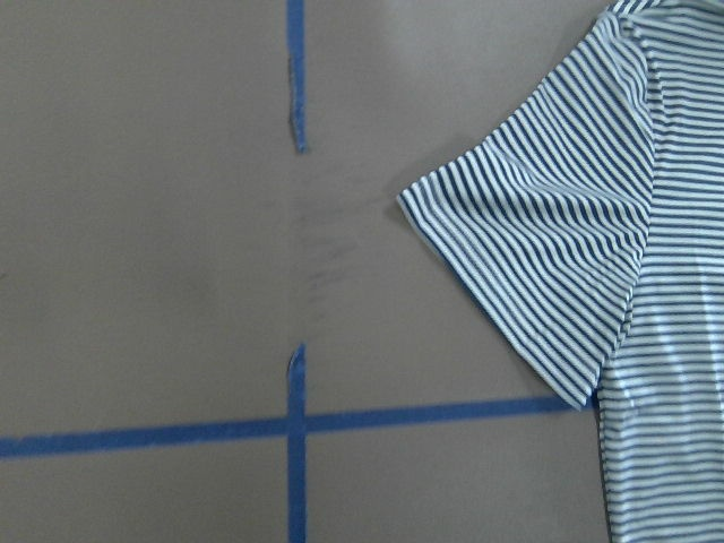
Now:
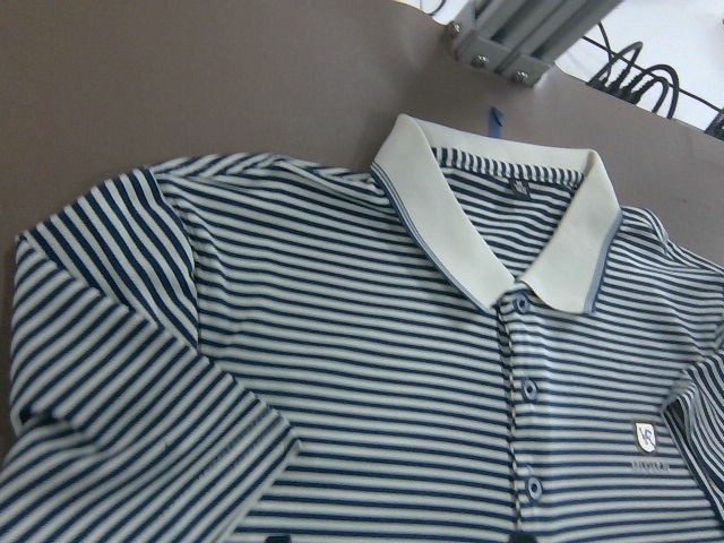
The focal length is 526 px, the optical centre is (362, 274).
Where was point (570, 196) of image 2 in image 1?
out of view
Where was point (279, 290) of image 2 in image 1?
[691, 90]
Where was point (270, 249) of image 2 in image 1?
[681, 62]
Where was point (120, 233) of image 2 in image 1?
[606, 60]
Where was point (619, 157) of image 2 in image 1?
out of view
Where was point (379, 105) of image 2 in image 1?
out of view
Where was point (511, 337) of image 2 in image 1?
out of view
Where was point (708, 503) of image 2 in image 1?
out of view
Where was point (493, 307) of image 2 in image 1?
out of view
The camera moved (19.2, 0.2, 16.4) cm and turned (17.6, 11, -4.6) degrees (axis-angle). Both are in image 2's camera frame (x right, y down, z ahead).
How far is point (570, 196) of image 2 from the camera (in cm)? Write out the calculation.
Same point in image 1: out of view, so can't triangulate
Depth by eye ~ 34.8 cm
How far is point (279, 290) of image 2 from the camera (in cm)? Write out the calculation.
Same point in image 1: (691, 90)
Lens distortion: small
With the camera's turn undone = (691, 90) rotated by (-17.6, -11, 4.6) degrees = (558, 287)
Parallax in x = 558 - 279 = 279 px
Pixels from centre = 558 - 362 = 196 px
Depth = (focal length * move right - pixels from centre * move ahead) / parallax = (526 * 19.2 - 196 * 16.4) / 279 = (10099.2 - 3214.4) / 279 = 6884.8 / 279 = 24.7 cm
